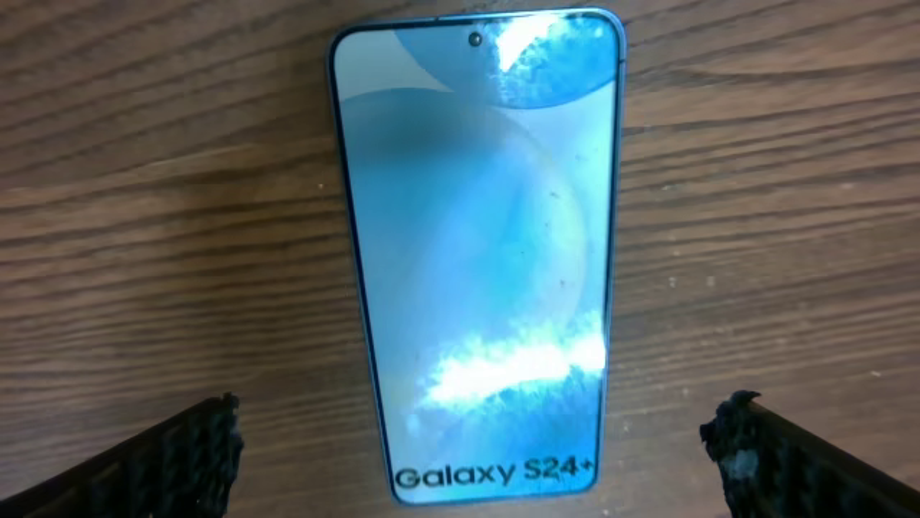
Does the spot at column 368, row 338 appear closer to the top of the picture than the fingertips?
yes

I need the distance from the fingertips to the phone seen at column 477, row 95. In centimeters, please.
7.9 centimeters

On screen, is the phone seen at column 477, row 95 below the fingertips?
no

